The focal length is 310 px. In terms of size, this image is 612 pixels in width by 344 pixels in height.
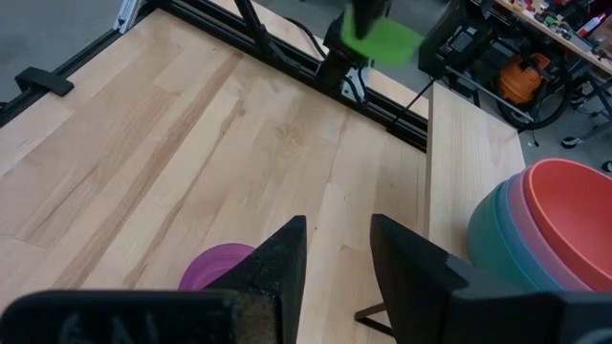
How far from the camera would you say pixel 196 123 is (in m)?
0.489

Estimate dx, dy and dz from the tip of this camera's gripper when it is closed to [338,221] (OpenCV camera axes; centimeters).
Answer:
(4.2, 5.7, 39.3)

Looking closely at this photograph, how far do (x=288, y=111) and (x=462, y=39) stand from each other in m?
2.539

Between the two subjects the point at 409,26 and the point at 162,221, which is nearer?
the point at 162,221

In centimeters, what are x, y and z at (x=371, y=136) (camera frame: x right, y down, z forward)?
(13.5, -7.9, 64.2)

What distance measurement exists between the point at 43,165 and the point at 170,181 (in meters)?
0.143

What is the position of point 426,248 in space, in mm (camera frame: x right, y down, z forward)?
(30, 19, 77)

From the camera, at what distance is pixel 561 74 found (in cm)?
276.8

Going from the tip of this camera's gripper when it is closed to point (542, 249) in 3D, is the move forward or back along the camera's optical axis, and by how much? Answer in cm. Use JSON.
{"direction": "forward", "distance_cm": 15.4}

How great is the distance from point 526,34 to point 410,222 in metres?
2.949

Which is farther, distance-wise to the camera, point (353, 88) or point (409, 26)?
point (409, 26)

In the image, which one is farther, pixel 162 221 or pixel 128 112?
pixel 128 112

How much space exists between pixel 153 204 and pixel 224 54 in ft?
1.096

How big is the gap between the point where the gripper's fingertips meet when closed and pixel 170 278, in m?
0.325

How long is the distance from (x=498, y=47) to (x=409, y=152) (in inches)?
99.92

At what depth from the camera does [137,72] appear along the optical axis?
49.5 centimetres

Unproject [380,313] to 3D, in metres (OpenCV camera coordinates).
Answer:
(0.107, 0.202, 0.448)

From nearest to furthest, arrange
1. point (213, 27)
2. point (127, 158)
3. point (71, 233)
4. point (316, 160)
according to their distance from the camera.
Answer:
1. point (71, 233)
2. point (127, 158)
3. point (316, 160)
4. point (213, 27)

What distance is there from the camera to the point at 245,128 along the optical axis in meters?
0.522

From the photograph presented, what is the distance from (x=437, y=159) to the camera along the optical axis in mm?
443

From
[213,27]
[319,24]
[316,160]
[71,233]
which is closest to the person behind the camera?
[71,233]

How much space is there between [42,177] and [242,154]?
0.821ft

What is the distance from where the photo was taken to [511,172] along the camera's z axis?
502 millimetres

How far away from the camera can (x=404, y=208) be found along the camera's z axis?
57.3 cm

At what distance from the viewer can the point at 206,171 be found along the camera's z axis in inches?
17.86

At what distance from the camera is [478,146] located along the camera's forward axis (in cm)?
50.6

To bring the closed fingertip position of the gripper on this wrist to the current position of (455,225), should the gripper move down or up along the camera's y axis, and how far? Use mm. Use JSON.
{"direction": "down", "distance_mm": 46}
